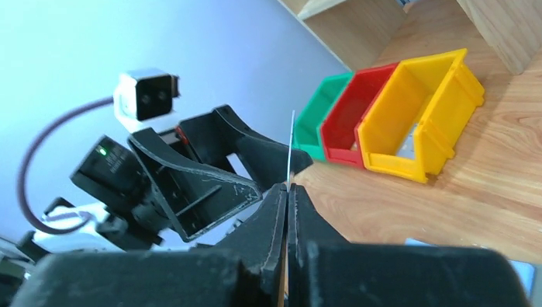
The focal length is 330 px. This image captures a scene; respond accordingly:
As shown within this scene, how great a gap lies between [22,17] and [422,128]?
741 mm

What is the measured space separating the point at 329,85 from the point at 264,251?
2.270 feet

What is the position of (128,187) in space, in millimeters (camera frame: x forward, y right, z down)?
(345, -145, 35)

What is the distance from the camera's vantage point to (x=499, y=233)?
330 millimetres

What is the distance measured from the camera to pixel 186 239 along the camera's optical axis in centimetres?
27.1

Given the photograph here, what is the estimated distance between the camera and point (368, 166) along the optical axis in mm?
512

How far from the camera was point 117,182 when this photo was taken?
34.1cm

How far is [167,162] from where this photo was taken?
0.257 m

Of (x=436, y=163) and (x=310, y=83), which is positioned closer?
(x=436, y=163)

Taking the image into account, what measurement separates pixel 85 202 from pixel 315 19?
0.641m

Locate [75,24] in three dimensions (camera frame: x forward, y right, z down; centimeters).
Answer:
(67.9, -39.0, -25.7)

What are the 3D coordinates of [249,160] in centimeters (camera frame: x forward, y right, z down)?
(32.8, -2.1, 0.7)

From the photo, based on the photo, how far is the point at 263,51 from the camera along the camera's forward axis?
2.646ft

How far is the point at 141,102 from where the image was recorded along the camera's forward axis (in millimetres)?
306

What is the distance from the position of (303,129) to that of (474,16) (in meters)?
0.402

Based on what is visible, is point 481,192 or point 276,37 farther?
point 276,37

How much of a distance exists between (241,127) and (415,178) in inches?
9.70

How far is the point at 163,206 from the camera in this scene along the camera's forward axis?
27.1 cm

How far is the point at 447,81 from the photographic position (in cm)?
41.6

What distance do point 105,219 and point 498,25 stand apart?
536 mm

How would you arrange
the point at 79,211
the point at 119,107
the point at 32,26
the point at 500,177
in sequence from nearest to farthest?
the point at 119,107, the point at 500,177, the point at 79,211, the point at 32,26

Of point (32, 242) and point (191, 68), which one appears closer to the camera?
point (32, 242)

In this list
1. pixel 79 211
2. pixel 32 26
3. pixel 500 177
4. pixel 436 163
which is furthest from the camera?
pixel 32 26
